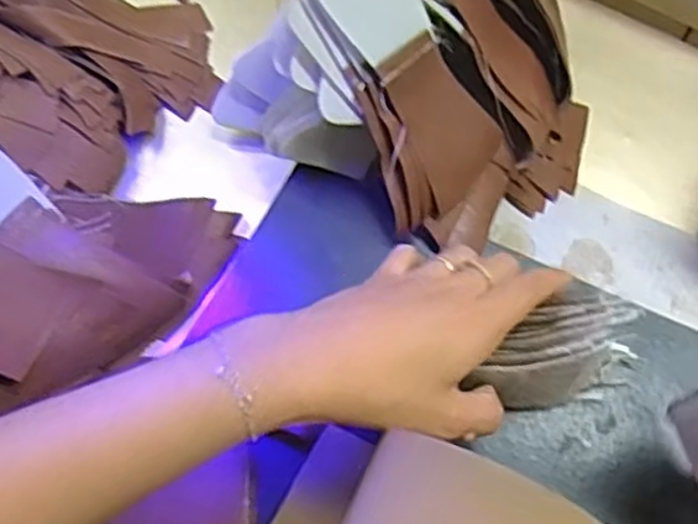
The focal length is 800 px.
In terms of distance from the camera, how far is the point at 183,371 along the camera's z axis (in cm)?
31.9

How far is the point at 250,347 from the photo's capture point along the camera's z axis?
32.8cm

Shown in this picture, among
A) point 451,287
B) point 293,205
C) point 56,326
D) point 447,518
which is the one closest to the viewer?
point 447,518

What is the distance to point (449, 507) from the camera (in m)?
0.29

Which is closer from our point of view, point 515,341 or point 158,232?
point 515,341

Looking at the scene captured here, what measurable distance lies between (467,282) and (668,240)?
0.565ft

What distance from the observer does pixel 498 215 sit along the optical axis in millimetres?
482

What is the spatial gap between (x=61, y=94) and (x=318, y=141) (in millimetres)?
154

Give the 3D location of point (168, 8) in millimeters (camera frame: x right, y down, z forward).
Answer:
(-121, -172, 544)

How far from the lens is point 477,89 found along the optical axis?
44.8cm

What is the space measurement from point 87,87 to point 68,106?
0.060ft

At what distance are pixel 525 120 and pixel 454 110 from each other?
0.05 metres

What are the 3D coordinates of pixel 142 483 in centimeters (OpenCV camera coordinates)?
(-7.7, 8.4, 31.3)

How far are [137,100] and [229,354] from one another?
0.802ft

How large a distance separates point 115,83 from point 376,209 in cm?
17.7

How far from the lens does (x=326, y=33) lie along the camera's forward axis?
40.6 cm

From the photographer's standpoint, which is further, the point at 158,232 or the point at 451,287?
the point at 158,232

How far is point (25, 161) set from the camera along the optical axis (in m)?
0.47

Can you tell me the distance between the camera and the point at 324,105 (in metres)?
0.41

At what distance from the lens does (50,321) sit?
0.42m

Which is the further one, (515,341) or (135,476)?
(515,341)

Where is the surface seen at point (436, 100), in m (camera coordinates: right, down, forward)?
(0.048, -0.088, 0.430)

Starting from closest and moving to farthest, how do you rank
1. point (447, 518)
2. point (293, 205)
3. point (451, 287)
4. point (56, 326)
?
point (447, 518), point (451, 287), point (56, 326), point (293, 205)
